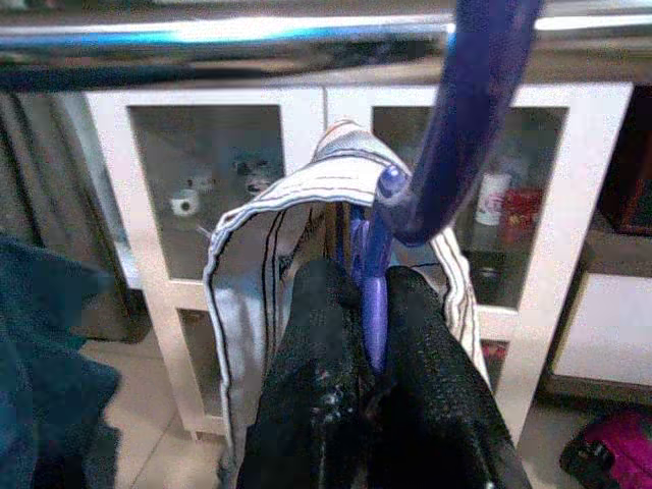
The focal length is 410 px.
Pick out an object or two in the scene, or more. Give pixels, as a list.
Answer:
- purple hanger [480,91]

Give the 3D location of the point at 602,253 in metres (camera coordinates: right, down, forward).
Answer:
(0.402, 0.020, 0.598)

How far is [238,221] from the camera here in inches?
3.89

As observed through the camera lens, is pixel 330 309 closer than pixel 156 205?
Yes

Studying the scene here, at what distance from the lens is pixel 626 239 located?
1.983 feet

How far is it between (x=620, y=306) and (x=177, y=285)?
740 mm

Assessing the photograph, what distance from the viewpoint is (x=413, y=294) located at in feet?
0.24

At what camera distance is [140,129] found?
0.68 m

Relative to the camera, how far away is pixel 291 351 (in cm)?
6.4

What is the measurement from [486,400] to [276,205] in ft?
0.20

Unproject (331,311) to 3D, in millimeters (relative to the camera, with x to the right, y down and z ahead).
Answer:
(1, 12, 69)

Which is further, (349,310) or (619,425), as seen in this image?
(619,425)

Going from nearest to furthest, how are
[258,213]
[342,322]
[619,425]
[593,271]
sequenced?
[342,322]
[258,213]
[593,271]
[619,425]

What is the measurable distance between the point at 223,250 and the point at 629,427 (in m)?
1.01

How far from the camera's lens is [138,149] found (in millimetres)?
677

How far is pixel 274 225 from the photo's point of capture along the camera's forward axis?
0.377ft

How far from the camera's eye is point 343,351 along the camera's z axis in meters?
0.06

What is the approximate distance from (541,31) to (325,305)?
0.290 feet
